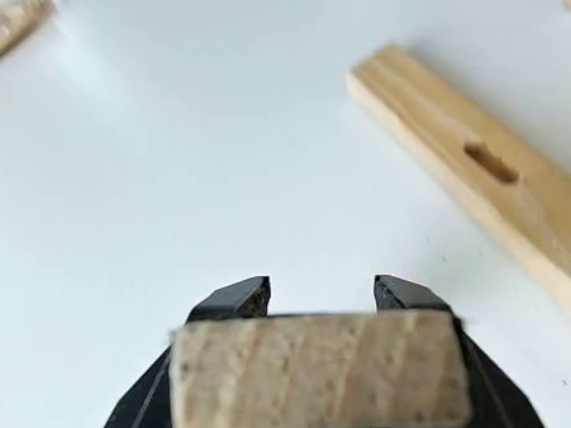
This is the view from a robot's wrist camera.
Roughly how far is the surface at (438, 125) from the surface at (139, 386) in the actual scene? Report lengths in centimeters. about 18.7 centimeters
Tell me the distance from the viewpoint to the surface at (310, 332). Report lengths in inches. about 2.2 inches
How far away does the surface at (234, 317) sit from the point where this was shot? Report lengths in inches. about 2.7 inches
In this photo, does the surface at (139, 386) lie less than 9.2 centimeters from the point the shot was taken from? yes
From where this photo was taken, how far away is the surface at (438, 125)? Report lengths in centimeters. about 20.0 centimeters
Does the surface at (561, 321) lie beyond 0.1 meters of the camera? yes
